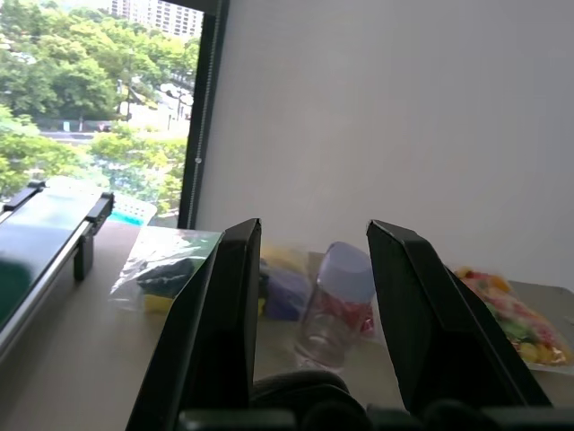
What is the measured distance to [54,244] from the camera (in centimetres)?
38.8

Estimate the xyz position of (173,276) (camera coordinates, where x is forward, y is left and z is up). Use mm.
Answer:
(433, 138, -73)

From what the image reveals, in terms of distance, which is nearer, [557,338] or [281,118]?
[557,338]

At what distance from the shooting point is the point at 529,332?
474 mm

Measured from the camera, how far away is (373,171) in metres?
0.77

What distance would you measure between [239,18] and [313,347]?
24.52 inches

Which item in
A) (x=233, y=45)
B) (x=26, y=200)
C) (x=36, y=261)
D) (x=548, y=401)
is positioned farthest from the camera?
(x=233, y=45)

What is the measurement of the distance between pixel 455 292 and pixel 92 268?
50.8cm

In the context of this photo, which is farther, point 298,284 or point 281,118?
point 281,118

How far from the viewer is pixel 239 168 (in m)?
0.80

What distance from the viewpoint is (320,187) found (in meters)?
0.79

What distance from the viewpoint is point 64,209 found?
455 mm

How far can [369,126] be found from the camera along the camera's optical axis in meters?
0.74

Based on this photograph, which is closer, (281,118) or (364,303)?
(364,303)

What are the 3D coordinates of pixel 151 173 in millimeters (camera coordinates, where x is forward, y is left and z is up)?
(986, 379, 121)

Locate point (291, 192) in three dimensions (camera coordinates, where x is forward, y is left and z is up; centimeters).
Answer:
(80.2, -1.3, 5.5)

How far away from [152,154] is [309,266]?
2.138ft

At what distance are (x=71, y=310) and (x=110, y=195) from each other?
183 mm

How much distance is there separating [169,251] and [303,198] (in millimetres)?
400

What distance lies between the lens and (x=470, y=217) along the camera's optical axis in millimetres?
787

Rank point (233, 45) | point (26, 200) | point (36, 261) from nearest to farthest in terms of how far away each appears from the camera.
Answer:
point (36, 261) < point (26, 200) < point (233, 45)

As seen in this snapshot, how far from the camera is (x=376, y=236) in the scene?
0.10 meters

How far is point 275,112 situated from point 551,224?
0.66 meters
